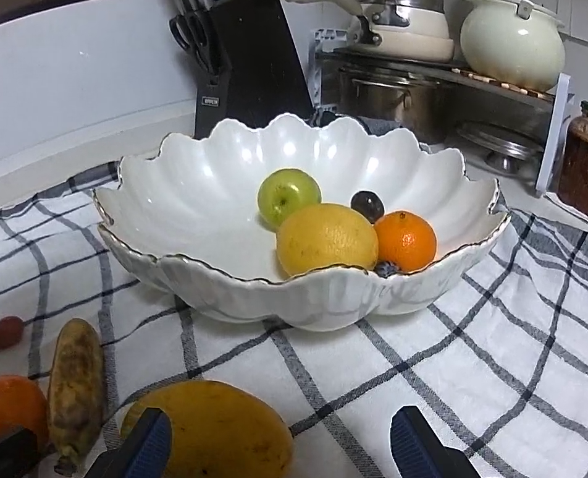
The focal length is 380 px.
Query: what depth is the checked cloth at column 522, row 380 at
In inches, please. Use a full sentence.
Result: The checked cloth at column 522, row 380 is at a depth of 7.2in.
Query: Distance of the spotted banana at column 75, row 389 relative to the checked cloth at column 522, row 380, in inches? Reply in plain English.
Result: Straight-line distance, the checked cloth at column 522, row 380 to the spotted banana at column 75, row 389: 9.6in.
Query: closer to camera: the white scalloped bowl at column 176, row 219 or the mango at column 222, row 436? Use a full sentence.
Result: Between the white scalloped bowl at column 176, row 219 and the mango at column 222, row 436, the one closer to the camera is the mango.
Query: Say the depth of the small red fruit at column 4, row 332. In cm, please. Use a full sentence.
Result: The distance between the lens and the small red fruit at column 4, row 332 is 19.5cm.
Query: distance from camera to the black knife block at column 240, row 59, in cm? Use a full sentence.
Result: The black knife block at column 240, row 59 has a depth from the camera of 45.0cm.
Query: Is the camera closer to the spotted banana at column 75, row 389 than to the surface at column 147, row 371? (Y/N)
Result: Y
